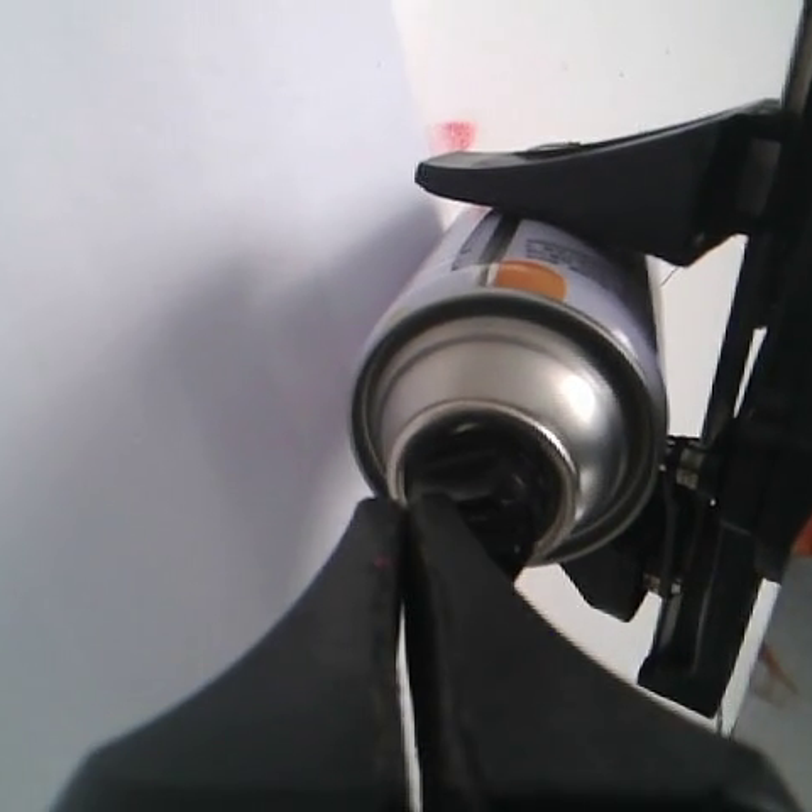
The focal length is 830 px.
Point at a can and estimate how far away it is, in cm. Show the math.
Pixel: (508, 393)
Edges: (369, 339), (664, 439)
Size in the image = sqrt((664 - 369)**2 + (439 - 339)**2) = 311 px
True size ~ 5.6 cm
Depth = focal length * true size / size in the image = 830 * 5.6 / 311 = 14.9 cm
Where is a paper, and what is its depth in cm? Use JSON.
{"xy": [148, 219], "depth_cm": 20.6}
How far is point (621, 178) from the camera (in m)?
0.17
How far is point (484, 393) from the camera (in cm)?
14.0
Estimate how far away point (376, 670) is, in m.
0.07
